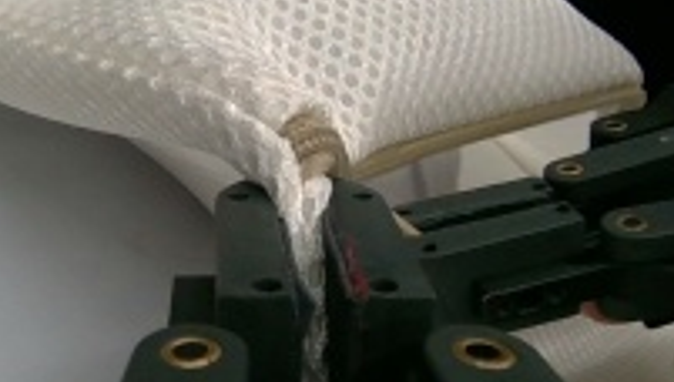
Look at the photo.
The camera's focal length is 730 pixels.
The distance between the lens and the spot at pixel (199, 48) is 4.6 in.
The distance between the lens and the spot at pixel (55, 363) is 6.3 in.
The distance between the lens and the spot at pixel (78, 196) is 8.1 in.
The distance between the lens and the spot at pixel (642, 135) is 7.1 in.
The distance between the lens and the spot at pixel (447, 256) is 5.1 in.
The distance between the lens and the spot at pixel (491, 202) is 6.3 in.
